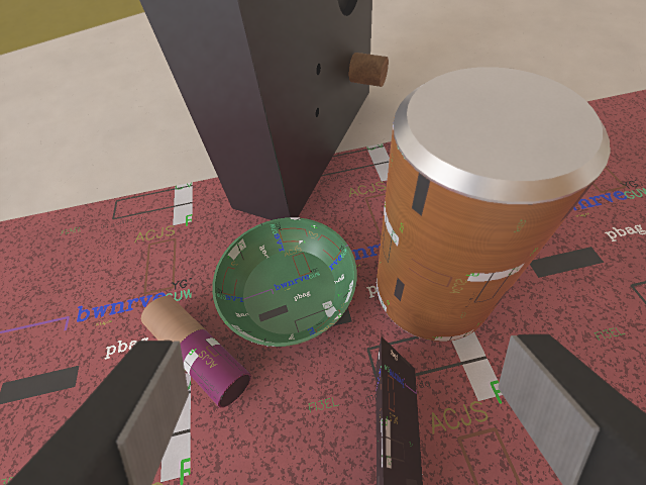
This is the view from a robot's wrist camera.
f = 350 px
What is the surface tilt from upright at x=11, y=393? 90°.
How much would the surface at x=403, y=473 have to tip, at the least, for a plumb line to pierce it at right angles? 66°.
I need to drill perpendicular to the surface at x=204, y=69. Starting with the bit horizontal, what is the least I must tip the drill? 0°.
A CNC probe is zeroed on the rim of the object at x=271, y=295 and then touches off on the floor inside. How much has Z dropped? 19 millimeters.
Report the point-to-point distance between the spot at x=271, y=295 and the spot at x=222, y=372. 55 millimeters.
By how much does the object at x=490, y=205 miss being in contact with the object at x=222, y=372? 81 millimeters.
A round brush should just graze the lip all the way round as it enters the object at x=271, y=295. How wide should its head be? 80 millimeters.
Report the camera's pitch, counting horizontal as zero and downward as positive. 55°.
